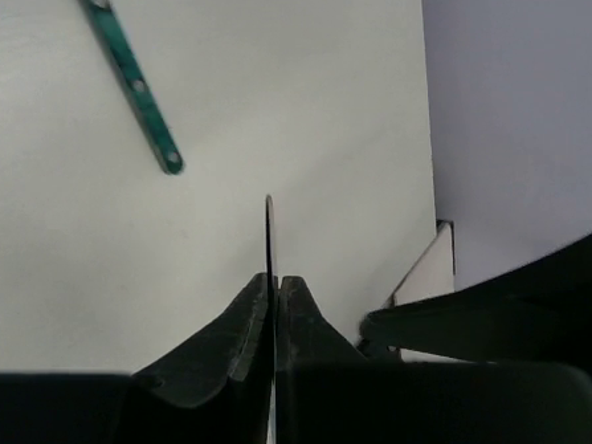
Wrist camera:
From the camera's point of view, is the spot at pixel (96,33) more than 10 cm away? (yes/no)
Yes.
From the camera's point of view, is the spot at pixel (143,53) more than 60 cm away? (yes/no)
No.
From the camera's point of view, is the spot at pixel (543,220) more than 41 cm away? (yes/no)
Yes.
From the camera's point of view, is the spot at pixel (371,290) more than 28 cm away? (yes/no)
Yes.
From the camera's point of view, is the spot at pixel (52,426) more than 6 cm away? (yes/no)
No.
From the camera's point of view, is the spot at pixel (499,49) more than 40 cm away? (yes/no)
Yes.
